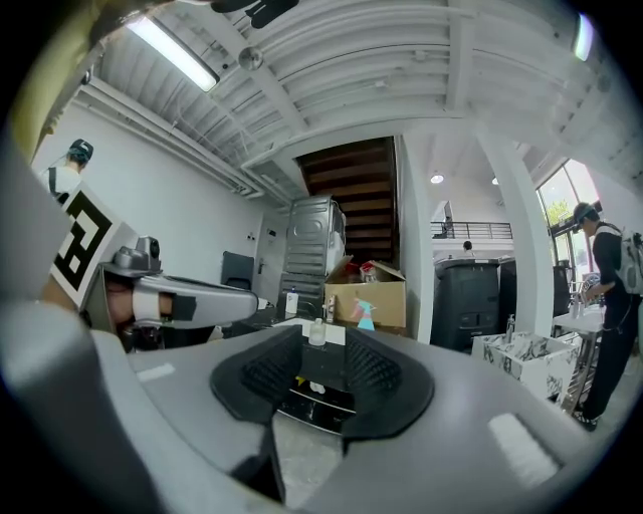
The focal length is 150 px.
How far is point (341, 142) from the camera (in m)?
1.50
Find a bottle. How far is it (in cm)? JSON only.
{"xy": [291, 298], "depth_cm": 105.9}
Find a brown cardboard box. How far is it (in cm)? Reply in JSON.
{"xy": [387, 295], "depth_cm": 86.5}
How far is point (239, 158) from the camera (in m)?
2.07
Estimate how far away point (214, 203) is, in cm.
212.8
